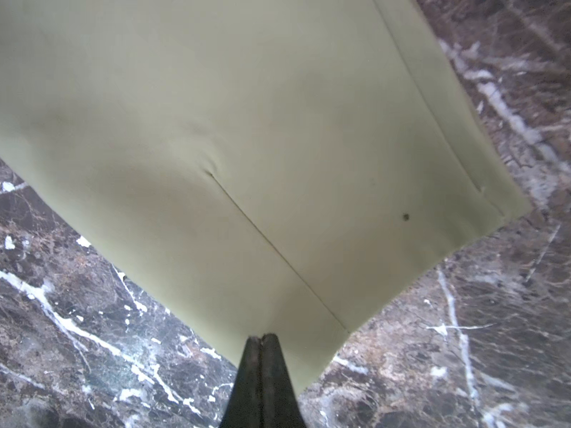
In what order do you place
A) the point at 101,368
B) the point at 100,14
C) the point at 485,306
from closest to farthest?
the point at 100,14
the point at 485,306
the point at 101,368

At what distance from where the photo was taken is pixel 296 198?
5.04 inches

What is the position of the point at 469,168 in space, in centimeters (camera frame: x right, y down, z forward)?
(9.1, -2.1, 12.9)

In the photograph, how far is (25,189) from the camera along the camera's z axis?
0.477 feet

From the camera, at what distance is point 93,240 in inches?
5.68

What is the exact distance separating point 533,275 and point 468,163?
2.67 inches

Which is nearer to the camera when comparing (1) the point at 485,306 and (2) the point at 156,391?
(1) the point at 485,306

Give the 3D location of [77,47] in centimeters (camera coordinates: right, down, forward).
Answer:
(-10.5, -7.9, 11.1)

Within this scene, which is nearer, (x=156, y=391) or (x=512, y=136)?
(x=512, y=136)

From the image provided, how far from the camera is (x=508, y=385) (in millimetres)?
153

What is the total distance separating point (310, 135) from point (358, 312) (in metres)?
0.100

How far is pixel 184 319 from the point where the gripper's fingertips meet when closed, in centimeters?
8.5

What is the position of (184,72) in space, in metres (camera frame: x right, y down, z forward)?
(-0.050, -0.065, 0.113)

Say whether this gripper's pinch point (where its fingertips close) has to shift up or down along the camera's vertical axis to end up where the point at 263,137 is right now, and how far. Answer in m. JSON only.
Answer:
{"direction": "up", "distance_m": 0.086}

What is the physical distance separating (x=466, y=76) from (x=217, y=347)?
0.654ft

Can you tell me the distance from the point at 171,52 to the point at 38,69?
0.249 feet

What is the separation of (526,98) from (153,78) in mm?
178

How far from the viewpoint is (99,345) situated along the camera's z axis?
167mm

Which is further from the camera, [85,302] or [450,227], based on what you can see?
[85,302]

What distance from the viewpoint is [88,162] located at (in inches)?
5.06

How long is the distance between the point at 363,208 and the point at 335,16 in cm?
8.7

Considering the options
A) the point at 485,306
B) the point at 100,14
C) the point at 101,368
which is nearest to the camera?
the point at 100,14

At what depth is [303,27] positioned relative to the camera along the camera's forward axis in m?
0.112

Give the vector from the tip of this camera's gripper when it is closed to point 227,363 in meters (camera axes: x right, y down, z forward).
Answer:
(-0.030, 0.046, 0.068)

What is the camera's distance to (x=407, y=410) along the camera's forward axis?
16.1cm

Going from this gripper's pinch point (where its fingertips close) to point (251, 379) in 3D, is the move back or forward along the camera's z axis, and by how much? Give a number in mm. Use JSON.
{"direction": "back", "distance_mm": 25}

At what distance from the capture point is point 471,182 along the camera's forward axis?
13.0 centimetres
